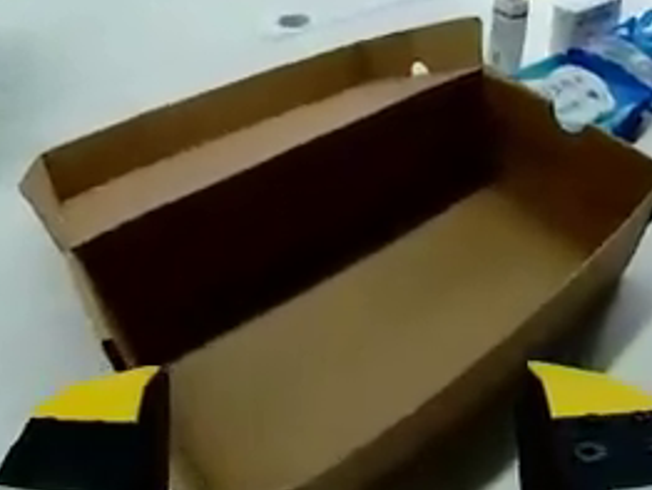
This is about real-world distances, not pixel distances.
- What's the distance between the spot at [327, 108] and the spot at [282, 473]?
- The estimated distance from the spot at [282, 473] to the spot at [327, 108] is 0.300 meters.
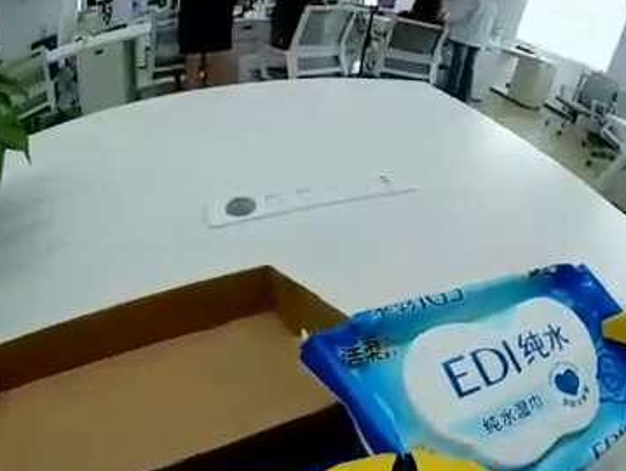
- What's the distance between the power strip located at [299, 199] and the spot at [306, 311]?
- The estimated distance from the spot at [306, 311] to the power strip located at [299, 199] is 0.263 meters.
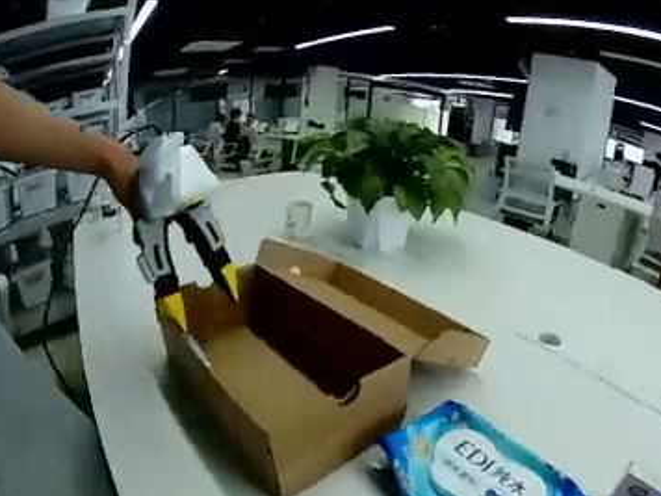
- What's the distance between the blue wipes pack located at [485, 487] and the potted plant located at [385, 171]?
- The estimated distance from the potted plant located at [385, 171] to the blue wipes pack located at [485, 487] is 0.629 meters.
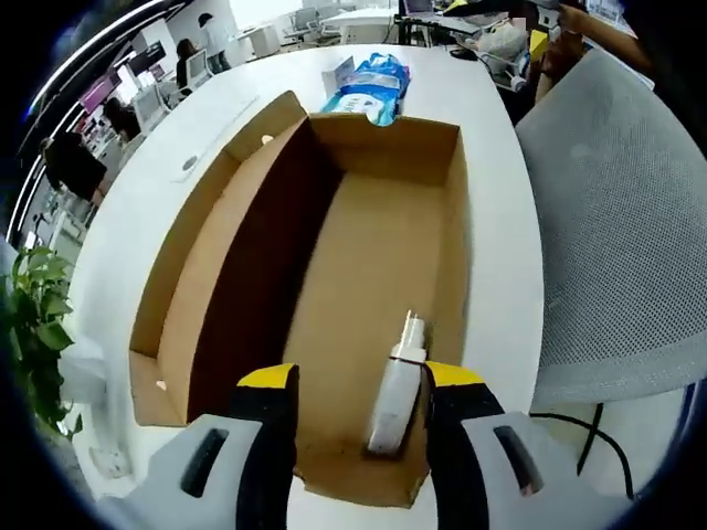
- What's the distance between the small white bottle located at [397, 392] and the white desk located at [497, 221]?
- The estimated distance from the white desk located at [497, 221] to the small white bottle located at [397, 392] is 0.213 meters.
